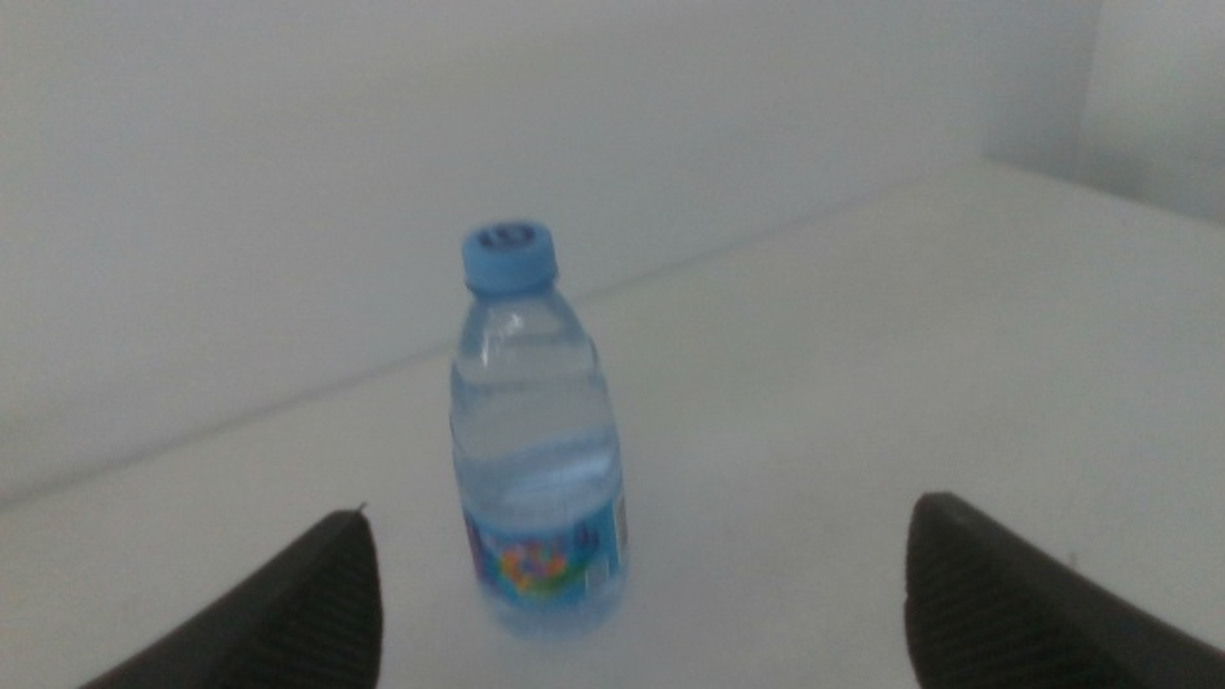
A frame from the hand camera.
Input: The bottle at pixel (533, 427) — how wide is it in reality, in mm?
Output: 63
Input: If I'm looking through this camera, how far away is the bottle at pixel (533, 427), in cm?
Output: 31.0
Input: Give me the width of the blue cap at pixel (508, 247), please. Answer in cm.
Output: 3.1
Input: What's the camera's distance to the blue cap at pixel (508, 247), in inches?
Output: 11.4
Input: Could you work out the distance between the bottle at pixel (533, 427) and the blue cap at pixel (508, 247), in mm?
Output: 66
